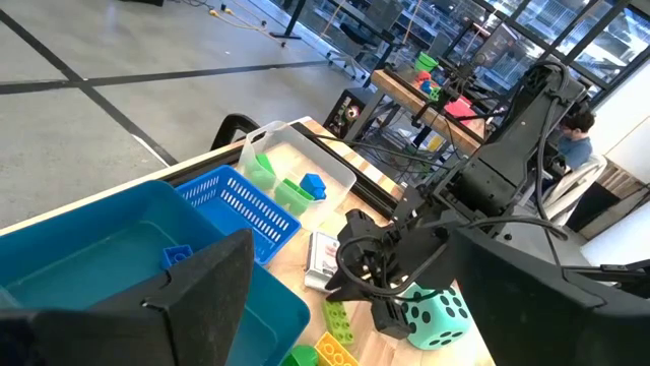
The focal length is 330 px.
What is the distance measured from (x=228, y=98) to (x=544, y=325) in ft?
8.769

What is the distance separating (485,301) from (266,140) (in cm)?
59.3

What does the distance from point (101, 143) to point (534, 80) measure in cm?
181.0

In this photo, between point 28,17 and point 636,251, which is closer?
point 28,17

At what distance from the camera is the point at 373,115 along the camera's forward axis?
85.76 inches

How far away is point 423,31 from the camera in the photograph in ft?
12.250

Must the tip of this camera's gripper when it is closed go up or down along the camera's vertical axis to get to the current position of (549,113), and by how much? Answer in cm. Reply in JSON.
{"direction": "up", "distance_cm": 10.8}

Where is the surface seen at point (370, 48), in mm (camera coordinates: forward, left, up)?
(4371, -574, 1834)

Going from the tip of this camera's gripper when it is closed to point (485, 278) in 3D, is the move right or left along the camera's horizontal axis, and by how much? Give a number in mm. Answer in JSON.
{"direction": "right", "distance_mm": 32}

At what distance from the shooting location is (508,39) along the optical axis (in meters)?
2.693

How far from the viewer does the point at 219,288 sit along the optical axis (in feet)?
0.258

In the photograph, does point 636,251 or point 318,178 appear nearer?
point 318,178

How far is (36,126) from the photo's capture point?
147.2 cm

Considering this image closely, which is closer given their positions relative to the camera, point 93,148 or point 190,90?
point 93,148

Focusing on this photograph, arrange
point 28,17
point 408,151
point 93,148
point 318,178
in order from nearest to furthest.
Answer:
1. point 318,178
2. point 93,148
3. point 28,17
4. point 408,151

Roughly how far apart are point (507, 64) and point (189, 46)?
3278 millimetres

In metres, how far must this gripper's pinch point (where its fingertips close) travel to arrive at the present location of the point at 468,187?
0.293

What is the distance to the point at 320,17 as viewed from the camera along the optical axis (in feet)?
15.190

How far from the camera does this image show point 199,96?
2.340 m

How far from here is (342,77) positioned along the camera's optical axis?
14.839 ft

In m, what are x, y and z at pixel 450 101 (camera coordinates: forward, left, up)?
(1.769, -0.665, 0.458)

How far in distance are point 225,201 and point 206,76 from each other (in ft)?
7.834

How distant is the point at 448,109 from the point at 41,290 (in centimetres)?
196.2

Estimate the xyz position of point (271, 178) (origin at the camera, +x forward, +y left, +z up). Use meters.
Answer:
(0.559, 0.094, 0.013)

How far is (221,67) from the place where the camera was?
2848 millimetres

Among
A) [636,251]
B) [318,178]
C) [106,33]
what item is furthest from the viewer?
[636,251]

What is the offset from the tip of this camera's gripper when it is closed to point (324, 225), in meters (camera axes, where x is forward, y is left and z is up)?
(0.508, 0.015, -0.054)
